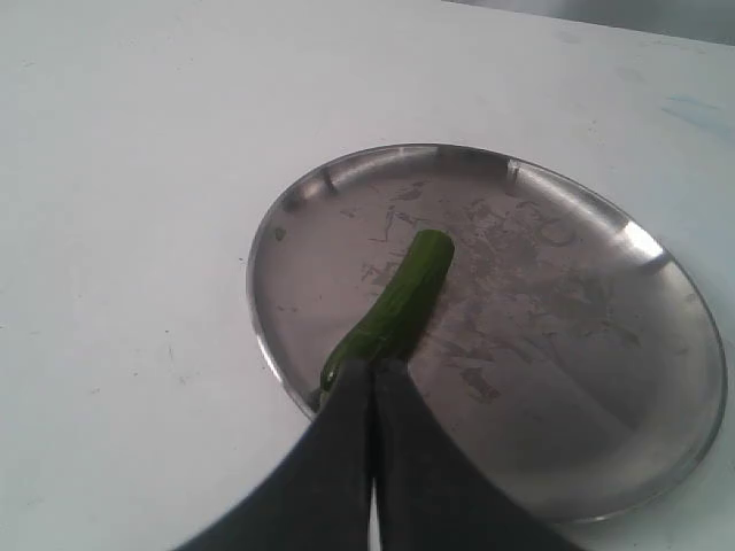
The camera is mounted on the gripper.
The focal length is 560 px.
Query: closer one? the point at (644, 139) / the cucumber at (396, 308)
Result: The cucumber at (396, 308).
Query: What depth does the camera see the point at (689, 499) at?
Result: Approx. 24.4 cm.
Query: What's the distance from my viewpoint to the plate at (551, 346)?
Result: Approx. 29.7 cm.
